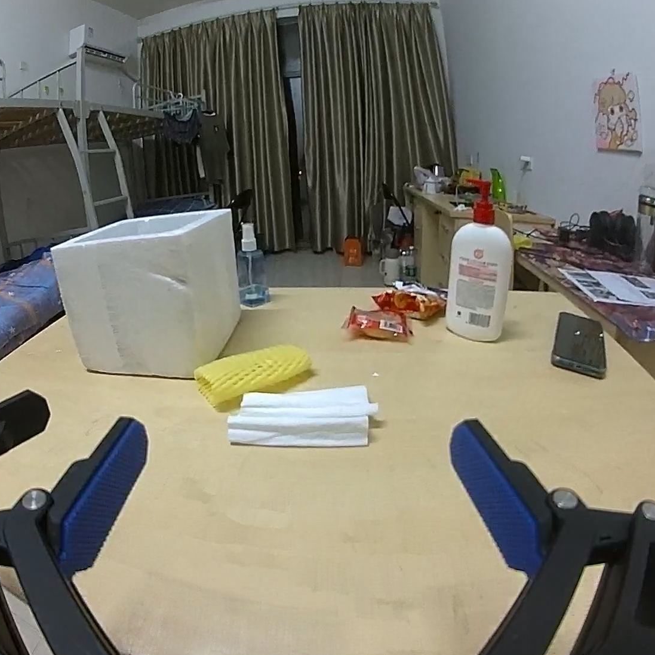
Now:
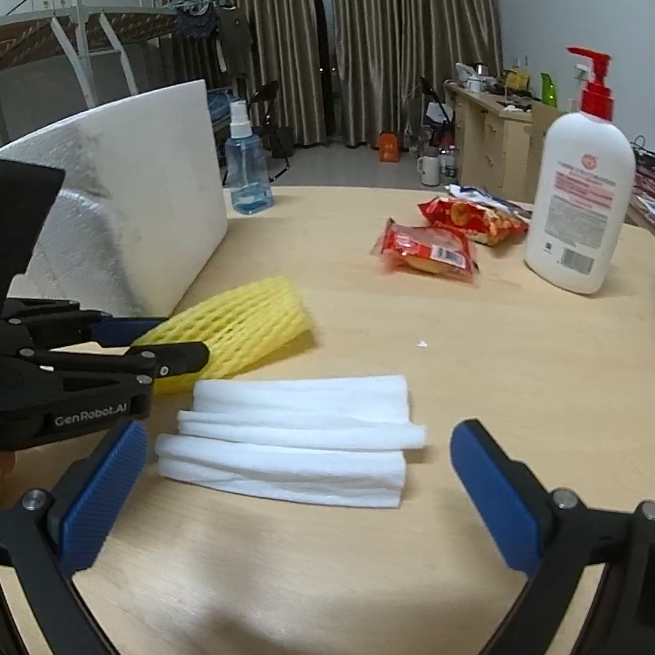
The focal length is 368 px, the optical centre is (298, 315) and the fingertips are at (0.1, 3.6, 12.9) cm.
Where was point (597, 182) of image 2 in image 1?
[485, 266]
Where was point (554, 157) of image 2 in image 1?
[457, 254]
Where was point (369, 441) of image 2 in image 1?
[348, 411]
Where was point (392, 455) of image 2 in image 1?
[361, 414]
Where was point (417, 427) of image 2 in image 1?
[373, 404]
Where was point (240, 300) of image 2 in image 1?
[265, 350]
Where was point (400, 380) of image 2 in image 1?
[363, 387]
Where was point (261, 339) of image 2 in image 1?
[282, 370]
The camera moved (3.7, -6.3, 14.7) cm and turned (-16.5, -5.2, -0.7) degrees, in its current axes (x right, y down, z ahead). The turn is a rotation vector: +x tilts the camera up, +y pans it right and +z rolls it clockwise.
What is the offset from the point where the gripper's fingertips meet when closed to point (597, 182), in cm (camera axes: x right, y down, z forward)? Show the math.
In image 1: (485, 266)
Lens distortion: too large to triangulate
Estimated depth ≈ 18.3 cm
Right of the camera ≈ 21.5 cm
Down from the camera ≈ -9.5 cm
Offset = (right, down, depth) - fingertips = (21.5, -9.5, 18.3) - (0.1, 3.6, 12.9) = (21.4, -13.1, 5.4) cm
Between the fingers? no
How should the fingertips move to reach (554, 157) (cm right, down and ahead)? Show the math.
In image 1: (457, 254)
Lens distortion: too large to triangulate
Estimated depth ≈ 20.6 cm
Right of the camera ≈ 19.3 cm
Down from the camera ≈ -11.9 cm
Offset = (right, down, depth) - fingertips = (19.3, -11.9, 20.6) - (0.1, 3.6, 12.9) = (19.2, -15.5, 7.7) cm
Between the fingers? no
